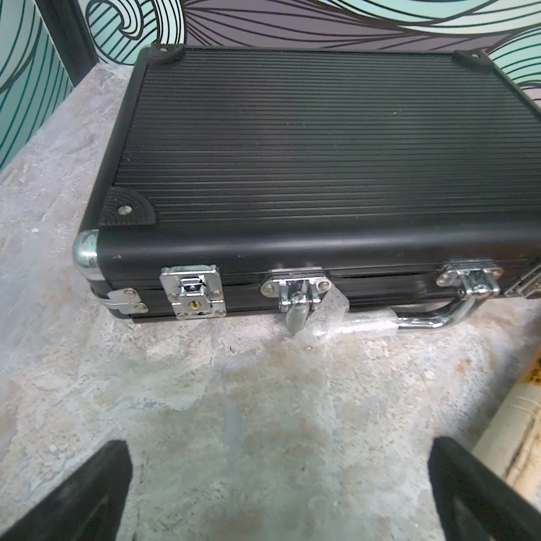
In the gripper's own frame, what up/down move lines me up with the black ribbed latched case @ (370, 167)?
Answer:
up 6.1 centimetres
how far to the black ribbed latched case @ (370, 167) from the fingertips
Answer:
14.2 centimetres
